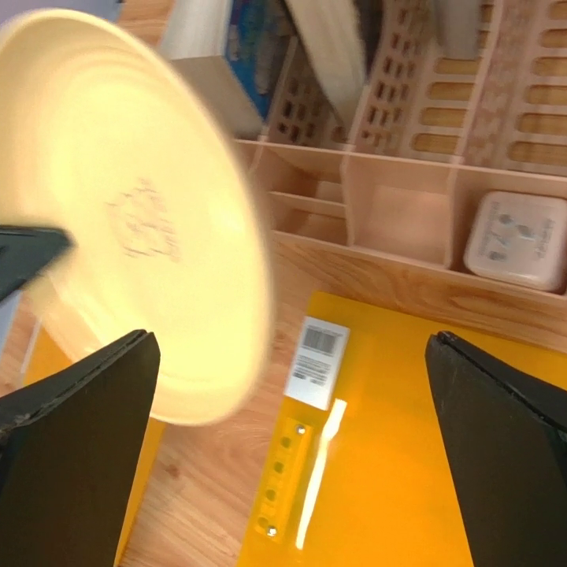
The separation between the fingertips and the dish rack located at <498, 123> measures 32 cm.
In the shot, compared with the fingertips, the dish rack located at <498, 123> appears higher.
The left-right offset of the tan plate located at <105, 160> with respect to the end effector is 9 cm to the left.
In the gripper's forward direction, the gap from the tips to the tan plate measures 12 cm.
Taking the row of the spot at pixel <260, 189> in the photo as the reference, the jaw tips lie below it.
